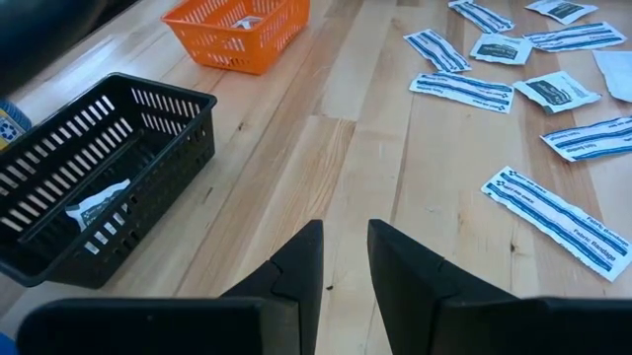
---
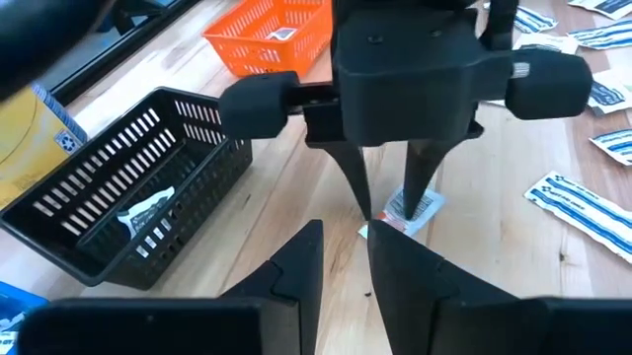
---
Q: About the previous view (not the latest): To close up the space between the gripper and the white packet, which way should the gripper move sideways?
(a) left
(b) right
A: b
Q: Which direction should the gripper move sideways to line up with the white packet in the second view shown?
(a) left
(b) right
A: b
